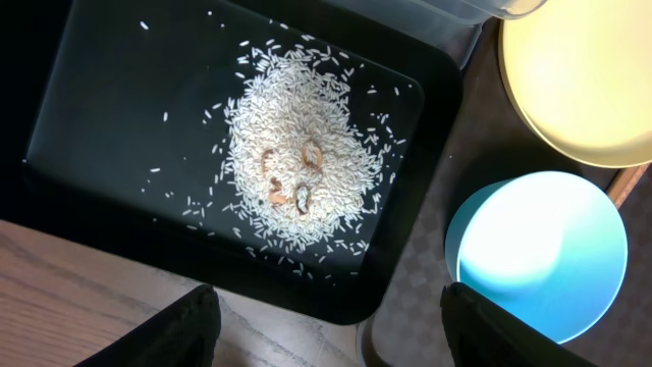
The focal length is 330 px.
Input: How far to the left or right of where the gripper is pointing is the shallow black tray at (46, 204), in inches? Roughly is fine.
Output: Looks like 8 inches left.
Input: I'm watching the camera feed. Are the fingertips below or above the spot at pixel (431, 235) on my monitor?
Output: The fingertips appear below the spot at pixel (431, 235) in the shot.
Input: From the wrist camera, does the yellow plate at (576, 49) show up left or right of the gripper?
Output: Confirmed: right.
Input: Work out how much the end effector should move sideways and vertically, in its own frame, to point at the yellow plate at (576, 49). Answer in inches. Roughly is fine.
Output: You'd move 7 inches right and 2 inches up.
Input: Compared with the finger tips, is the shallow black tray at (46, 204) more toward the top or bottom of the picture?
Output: The shallow black tray at (46, 204) is nearer the top of the picture than the finger tips.
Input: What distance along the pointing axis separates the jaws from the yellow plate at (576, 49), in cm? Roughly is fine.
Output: The yellow plate at (576, 49): 20 centimeters.
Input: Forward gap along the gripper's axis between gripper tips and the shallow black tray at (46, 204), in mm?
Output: Roughly 123 millimeters.
